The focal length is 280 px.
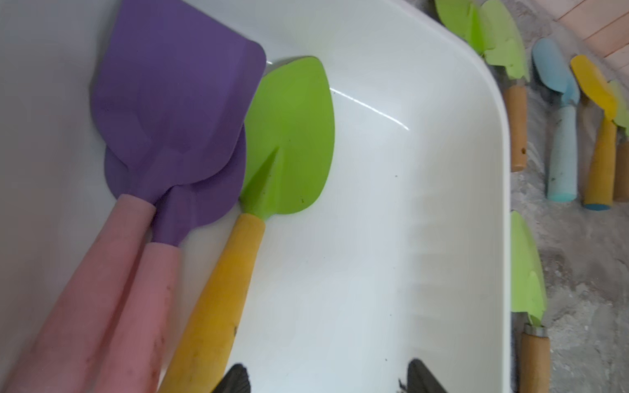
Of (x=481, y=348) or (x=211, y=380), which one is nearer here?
(x=211, y=380)

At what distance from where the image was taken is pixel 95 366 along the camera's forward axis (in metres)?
0.12

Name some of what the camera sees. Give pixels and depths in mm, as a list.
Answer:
- green shovel (285,135): 183 mm

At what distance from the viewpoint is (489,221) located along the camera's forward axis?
169 millimetres

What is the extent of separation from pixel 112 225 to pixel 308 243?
10.3 centimetres

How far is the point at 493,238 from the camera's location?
165 mm

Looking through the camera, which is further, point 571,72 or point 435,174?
point 571,72

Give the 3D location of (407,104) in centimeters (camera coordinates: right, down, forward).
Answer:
(6.9, -6.2, 20.6)

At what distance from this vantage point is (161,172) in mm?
151

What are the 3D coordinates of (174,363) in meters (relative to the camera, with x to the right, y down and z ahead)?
(-0.061, 0.069, 0.120)

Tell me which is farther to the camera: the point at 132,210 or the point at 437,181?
the point at 437,181

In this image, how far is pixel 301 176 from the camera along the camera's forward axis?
0.18 meters

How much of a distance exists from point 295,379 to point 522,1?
45.1 cm

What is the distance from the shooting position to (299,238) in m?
0.18

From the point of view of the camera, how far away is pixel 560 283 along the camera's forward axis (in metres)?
0.29

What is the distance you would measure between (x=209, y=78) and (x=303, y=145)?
63 millimetres

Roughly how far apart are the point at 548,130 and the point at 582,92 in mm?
111

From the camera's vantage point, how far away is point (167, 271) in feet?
0.45
